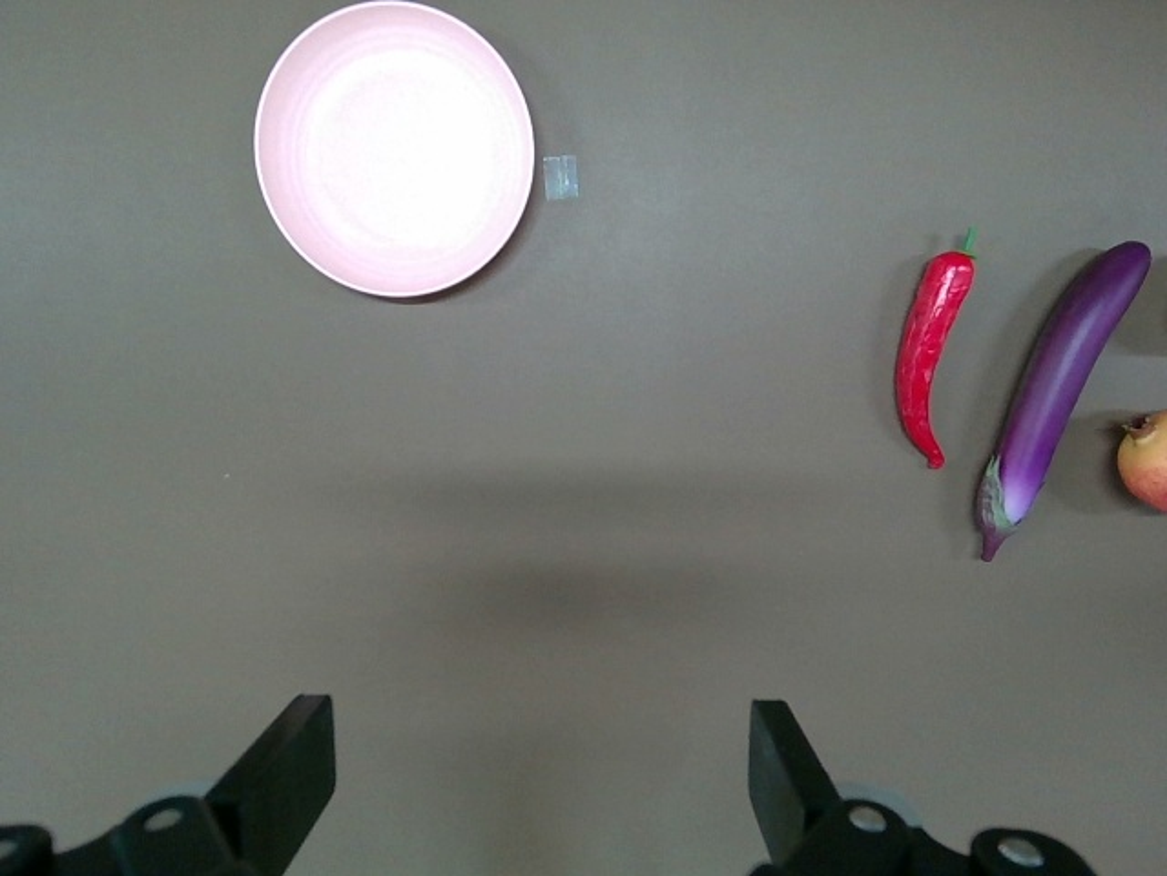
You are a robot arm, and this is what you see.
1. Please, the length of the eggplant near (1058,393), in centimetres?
~22 centimetres.
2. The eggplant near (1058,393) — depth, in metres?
~0.50 metres.
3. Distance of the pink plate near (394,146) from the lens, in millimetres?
~503 millimetres.
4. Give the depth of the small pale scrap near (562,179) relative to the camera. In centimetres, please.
~51 centimetres.
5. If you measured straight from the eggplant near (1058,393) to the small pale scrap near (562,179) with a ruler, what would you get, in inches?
~15 inches.
